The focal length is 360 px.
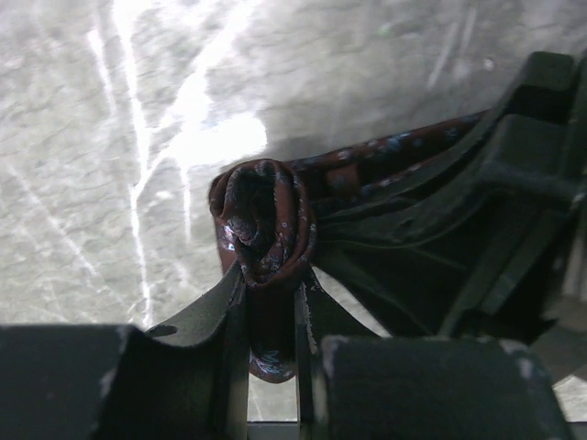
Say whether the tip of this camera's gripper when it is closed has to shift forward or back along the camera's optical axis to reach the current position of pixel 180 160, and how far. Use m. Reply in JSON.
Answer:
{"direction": "forward", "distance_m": 0.025}

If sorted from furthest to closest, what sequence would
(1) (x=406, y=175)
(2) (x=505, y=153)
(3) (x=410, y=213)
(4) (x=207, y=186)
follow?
1. (4) (x=207, y=186)
2. (1) (x=406, y=175)
3. (3) (x=410, y=213)
4. (2) (x=505, y=153)

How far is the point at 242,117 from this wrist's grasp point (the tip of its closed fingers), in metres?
0.067

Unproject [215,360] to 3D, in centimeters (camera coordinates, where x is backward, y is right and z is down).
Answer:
(-6.2, -1.3, 2.4)

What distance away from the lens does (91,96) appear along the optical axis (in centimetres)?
16.1

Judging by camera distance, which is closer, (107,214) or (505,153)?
(505,153)

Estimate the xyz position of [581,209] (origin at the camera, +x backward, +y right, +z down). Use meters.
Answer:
(-0.064, 0.052, -0.002)

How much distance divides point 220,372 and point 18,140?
180mm

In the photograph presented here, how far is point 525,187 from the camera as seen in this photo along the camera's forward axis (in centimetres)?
6.6

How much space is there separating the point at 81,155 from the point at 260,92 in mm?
98

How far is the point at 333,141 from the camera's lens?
0.162 meters

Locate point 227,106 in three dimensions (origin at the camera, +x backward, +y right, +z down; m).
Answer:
(-0.158, -0.028, -0.051)

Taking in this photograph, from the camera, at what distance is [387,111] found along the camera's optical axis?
0.498 feet

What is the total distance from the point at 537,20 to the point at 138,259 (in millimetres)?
221

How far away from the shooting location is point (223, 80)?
15.2 cm

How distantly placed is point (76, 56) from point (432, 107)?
6.02 inches

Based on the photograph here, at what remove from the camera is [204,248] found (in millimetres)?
203

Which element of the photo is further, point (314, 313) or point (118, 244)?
point (118, 244)

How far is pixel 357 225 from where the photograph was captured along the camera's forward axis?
0.445ft

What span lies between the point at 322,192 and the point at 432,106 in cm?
5.8

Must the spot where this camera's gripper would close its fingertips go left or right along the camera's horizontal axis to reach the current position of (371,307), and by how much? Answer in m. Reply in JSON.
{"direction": "right", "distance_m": 0.038}

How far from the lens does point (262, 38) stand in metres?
0.141

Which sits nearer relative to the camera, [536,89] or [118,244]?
[536,89]

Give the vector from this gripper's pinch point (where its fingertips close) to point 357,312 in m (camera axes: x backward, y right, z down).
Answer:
(-0.067, 0.045, 0.037)

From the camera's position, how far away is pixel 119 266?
21.7 cm

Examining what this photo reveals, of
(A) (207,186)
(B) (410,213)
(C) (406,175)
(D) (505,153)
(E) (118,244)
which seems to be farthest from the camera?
(E) (118,244)

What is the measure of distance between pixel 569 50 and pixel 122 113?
18.5cm
